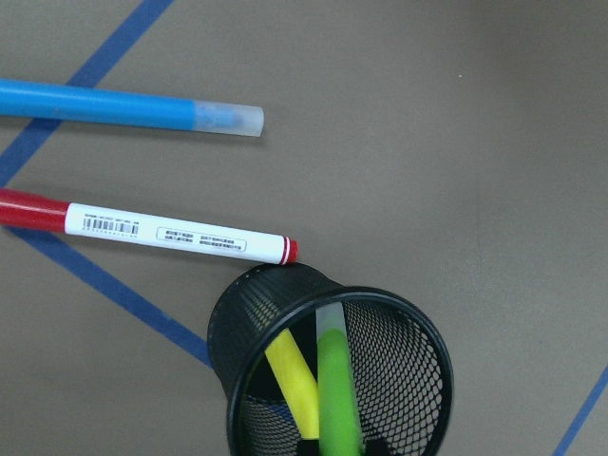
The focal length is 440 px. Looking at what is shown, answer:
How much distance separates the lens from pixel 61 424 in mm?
216

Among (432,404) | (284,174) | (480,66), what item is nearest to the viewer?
(432,404)

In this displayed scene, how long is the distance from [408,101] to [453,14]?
6.4 centimetres

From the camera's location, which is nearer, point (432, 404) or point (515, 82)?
point (432, 404)

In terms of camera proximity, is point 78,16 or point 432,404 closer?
point 432,404

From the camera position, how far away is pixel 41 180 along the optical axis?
20.7 centimetres

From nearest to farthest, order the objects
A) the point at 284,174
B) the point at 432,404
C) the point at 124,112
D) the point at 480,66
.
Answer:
1. the point at 432,404
2. the point at 124,112
3. the point at 284,174
4. the point at 480,66

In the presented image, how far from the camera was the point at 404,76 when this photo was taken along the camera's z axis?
264 mm

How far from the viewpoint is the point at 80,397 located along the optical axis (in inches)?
8.59

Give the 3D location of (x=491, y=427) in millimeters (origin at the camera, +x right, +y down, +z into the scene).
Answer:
(129, 139, 302)

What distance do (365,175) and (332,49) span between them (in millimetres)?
74

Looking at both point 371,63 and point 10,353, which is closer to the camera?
point 10,353

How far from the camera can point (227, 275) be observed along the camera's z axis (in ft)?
0.781

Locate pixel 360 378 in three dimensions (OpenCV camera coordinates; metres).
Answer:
(0.030, 0.082, 0.235)

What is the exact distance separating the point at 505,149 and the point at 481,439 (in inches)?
7.79

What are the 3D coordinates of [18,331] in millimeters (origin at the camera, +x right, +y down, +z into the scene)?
(-136, 50, 208)

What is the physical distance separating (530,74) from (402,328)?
0.211m

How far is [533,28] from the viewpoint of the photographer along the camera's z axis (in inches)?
11.51

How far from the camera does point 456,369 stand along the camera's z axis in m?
0.290

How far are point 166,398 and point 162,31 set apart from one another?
0.189m

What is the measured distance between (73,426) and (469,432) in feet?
0.800

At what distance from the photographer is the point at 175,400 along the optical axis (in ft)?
0.765

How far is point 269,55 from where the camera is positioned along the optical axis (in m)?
0.238
